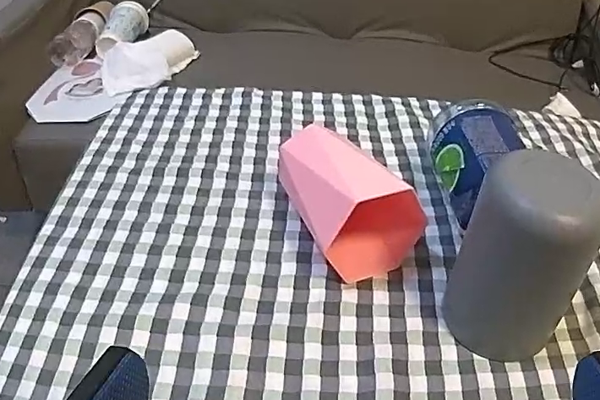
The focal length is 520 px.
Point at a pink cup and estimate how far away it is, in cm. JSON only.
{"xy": [350, 200], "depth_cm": 27.9}
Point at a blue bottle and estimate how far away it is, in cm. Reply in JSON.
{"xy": [473, 155], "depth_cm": 33.1}
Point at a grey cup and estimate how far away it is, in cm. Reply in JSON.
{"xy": [525, 252], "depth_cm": 23.2}
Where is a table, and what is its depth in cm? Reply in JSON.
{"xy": [226, 387], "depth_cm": 24.4}
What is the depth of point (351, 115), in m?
0.467
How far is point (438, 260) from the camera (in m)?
0.335
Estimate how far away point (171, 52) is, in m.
0.918
